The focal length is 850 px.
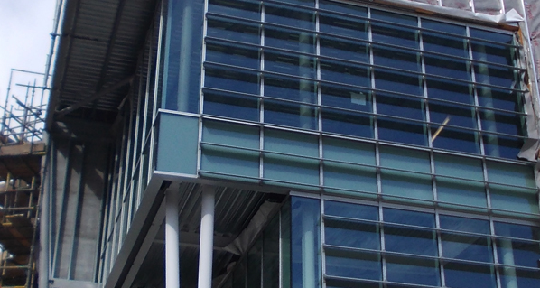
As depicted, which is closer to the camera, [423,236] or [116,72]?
[423,236]

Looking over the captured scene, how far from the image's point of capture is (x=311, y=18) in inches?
842

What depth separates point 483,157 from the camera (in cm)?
2092

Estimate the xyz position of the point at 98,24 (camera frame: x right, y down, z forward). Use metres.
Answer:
(-4.72, -3.29, 23.55)

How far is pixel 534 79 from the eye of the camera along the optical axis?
73.5ft

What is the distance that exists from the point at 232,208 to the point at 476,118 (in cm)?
656

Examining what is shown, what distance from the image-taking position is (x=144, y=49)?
23973mm

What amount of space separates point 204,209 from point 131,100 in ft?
23.2

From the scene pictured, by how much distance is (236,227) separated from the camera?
21.6 metres

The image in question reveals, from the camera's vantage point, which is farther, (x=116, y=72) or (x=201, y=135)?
(x=116, y=72)

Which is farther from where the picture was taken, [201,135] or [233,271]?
[233,271]

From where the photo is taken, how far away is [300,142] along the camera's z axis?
19.5m

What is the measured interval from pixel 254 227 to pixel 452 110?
5.78 meters

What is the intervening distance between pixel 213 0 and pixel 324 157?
4.86 meters

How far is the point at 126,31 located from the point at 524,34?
1097 centimetres

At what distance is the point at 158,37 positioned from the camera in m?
20.8

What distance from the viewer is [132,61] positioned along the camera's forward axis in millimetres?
25141

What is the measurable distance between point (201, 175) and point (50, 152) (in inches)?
435

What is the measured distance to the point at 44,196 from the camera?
89.7 feet

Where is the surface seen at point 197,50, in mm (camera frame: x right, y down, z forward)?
(-1707, -2210, 20003)

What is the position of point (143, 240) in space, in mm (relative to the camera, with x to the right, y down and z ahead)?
(-3215, 2446, 21809)
